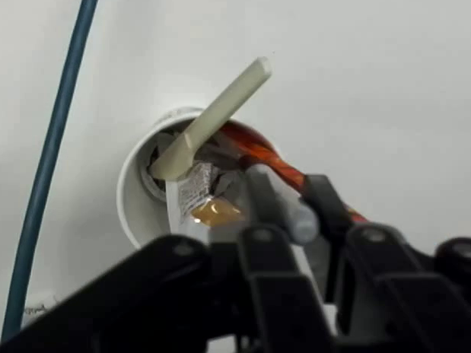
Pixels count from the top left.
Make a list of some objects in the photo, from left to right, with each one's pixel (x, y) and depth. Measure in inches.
- white cup: [143, 217], 11.9 in
- beige plastic stick: [177, 159], 11.6 in

